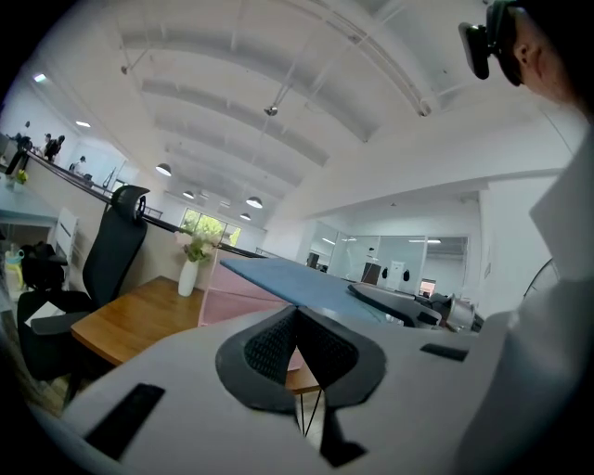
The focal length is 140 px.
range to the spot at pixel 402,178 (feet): 4.7
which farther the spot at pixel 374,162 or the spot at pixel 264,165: spot at pixel 264,165
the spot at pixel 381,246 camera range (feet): 11.3
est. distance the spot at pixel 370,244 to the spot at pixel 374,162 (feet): 8.1
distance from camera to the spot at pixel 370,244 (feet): 12.4
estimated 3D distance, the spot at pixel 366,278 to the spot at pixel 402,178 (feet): 4.3
